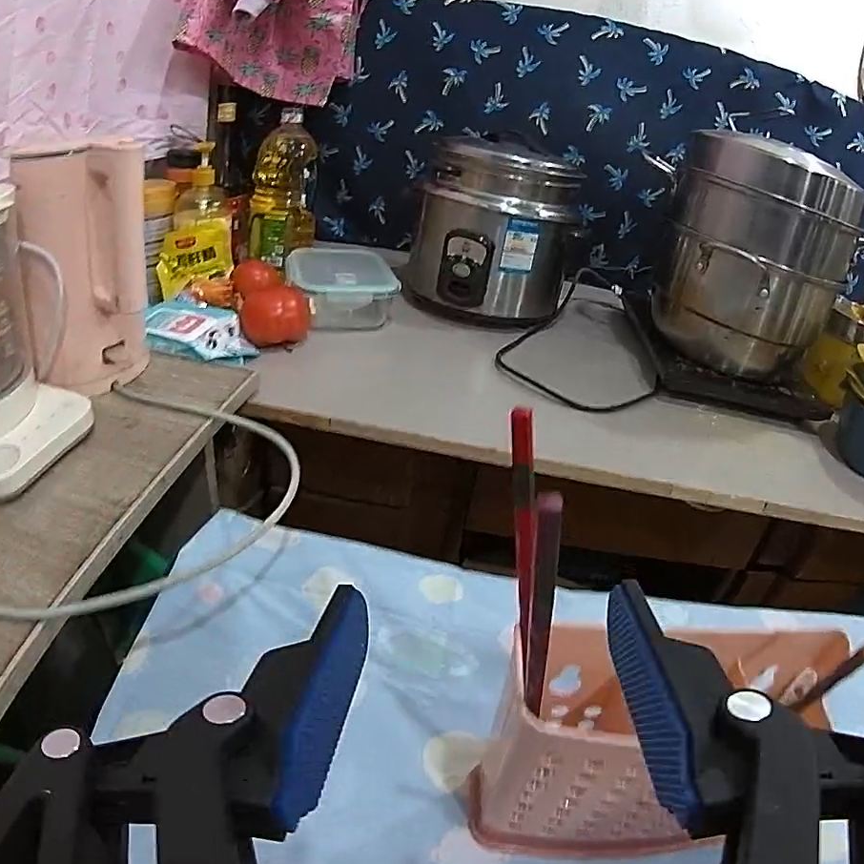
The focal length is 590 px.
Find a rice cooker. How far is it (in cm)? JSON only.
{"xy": [494, 242], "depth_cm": 77.4}
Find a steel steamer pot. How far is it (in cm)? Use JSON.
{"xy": [756, 271], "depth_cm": 66.8}
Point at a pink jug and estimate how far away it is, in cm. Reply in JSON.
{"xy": [89, 271], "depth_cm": 41.9}
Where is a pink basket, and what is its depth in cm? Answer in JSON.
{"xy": [570, 805], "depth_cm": 24.8}
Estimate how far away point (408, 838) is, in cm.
27.7
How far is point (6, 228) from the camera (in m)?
0.318
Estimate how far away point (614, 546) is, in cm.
77.1
